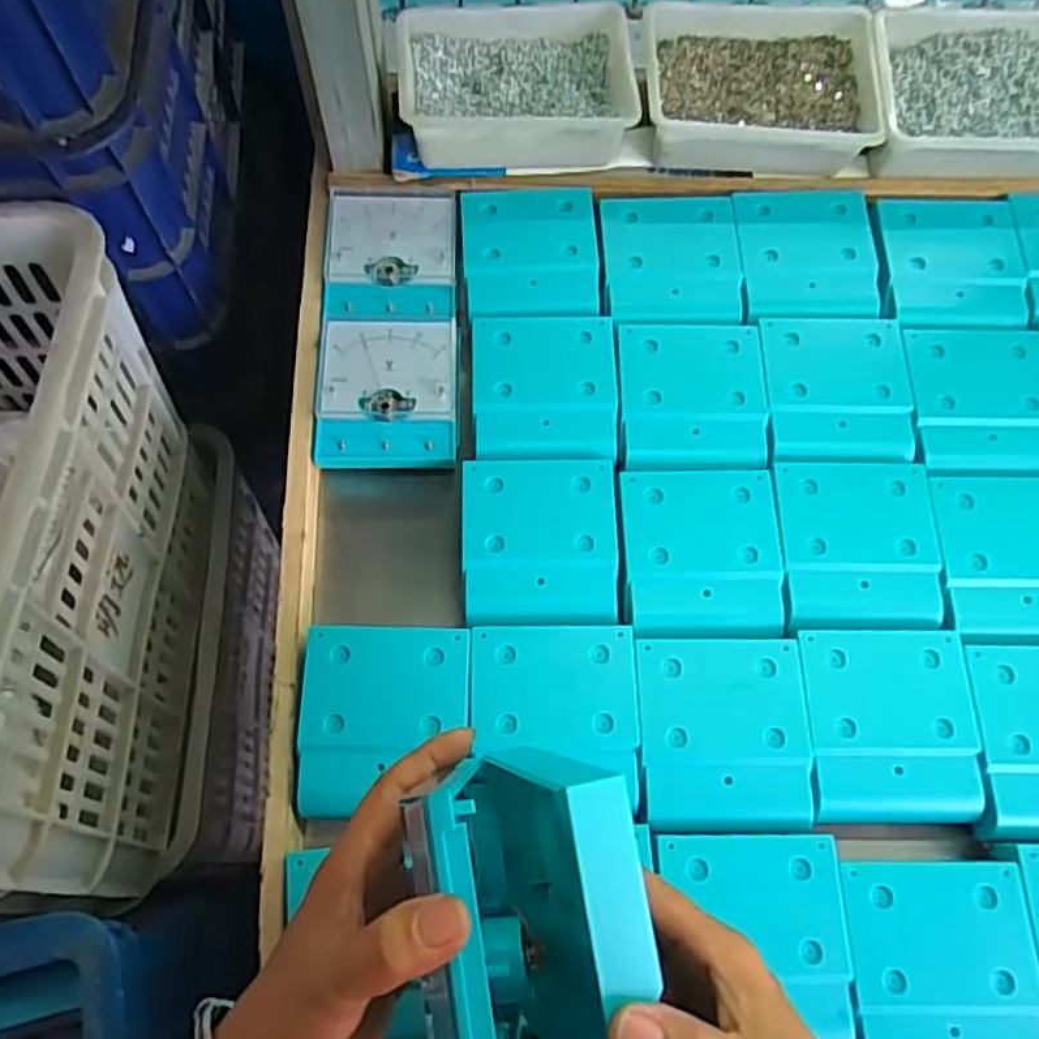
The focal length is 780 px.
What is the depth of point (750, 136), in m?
0.574
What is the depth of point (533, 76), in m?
0.581
